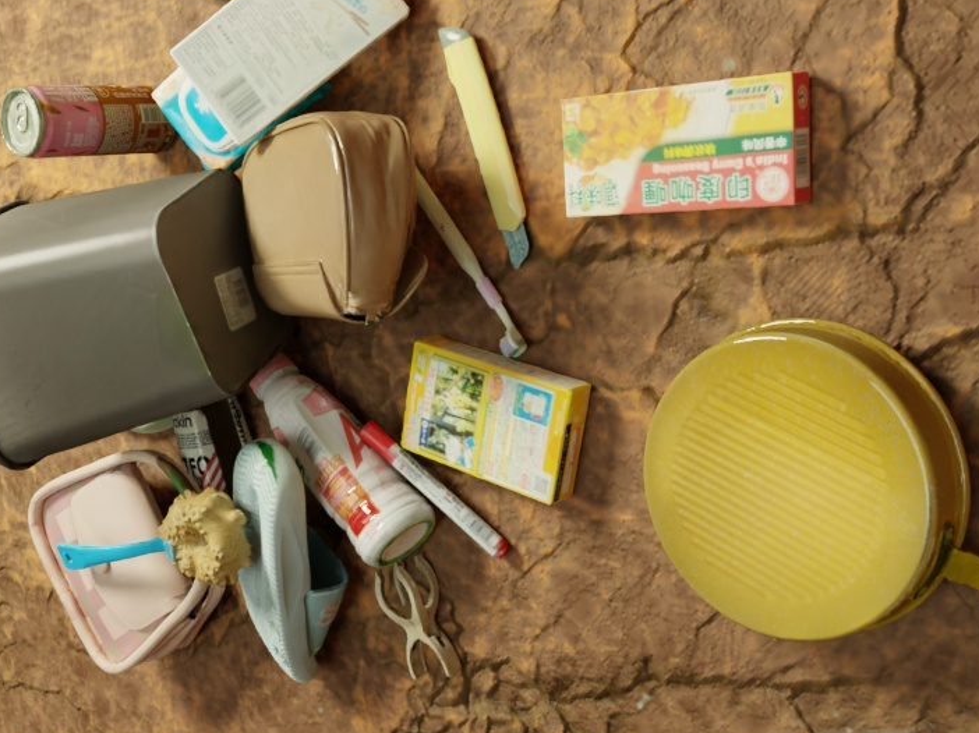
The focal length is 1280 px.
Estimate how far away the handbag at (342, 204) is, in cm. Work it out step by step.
Edges: (330, 111), (330, 320)
True span across the view ~ 15.2 cm
Apparent span = 320 - 111 = 209 px
Distance from the camera = focal length * true span / apparent span = 1280 * 15.2 / 209 = 93.1 cm
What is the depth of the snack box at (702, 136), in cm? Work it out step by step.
Edges: (563, 153), (811, 137)
True span across the view ~ 15.5 cm
Apparent span = sqrt((811 - 563)**2 + (153 - 137)**2) = 249 px
Distance from the camera = focal length * true span / apparent span = 1280 * 15.5 / 249 = 79.7 cm
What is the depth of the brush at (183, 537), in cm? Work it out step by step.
Edges: (56, 543), (250, 563)
True span across the view ~ 16.6 cm
Apparent span = sqrt((250 - 56)**2 + (563 - 543)**2) = 195 px
Distance from the camera = focal length * true span / apparent span = 1280 * 16.6 / 195 = 109.0 cm
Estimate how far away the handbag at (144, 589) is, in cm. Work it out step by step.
Edges: (91, 462), (170, 654)
True span across the view ~ 19.0 cm
Apparent span = sqrt((170 - 91)**2 + (654 - 462)**2) = 208 px
Distance from the camera = focal length * true span / apparent span = 1280 * 19.0 / 208 = 116.9 cm
